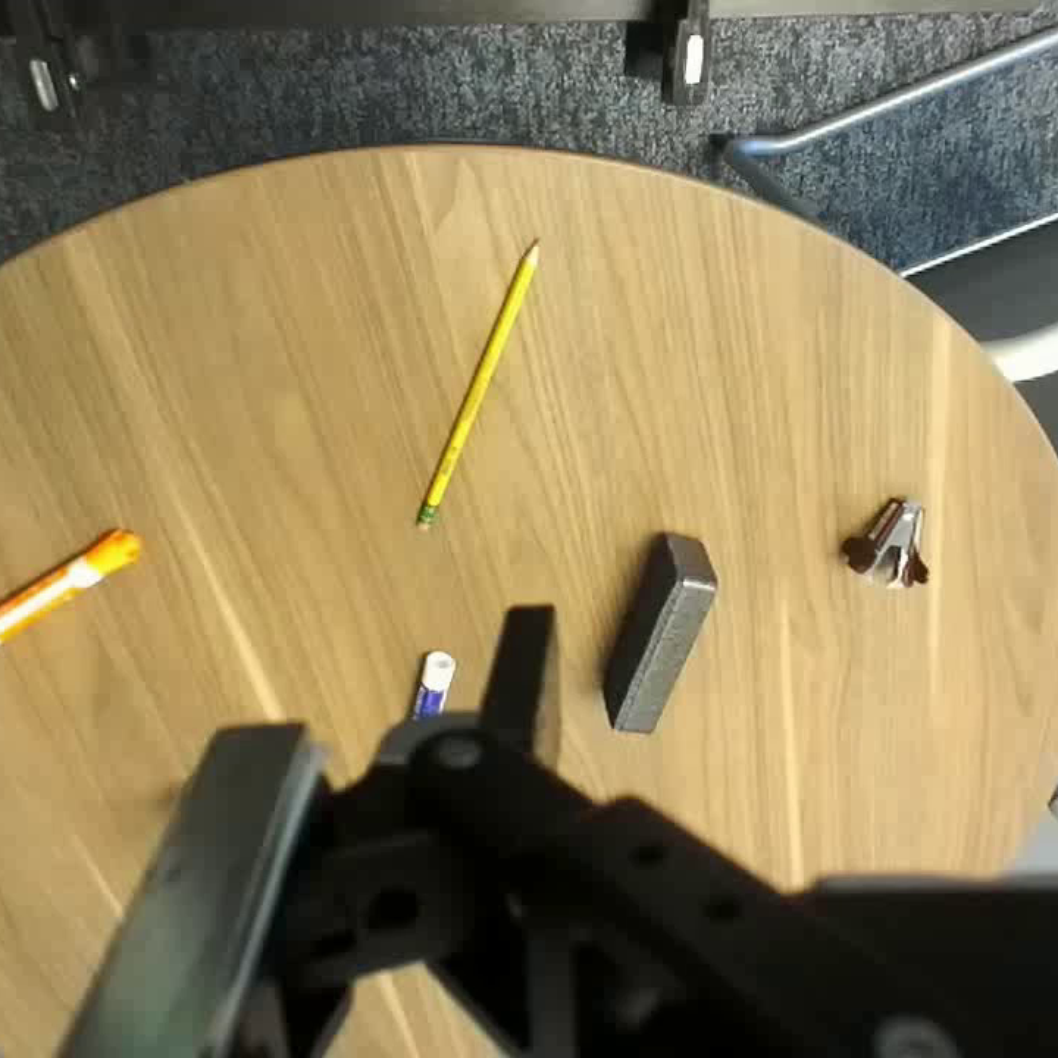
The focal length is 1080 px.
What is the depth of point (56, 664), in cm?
64.9
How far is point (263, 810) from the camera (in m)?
0.102
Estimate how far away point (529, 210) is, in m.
0.561
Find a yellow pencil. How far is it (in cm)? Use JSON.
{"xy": [528, 262], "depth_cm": 57.5}
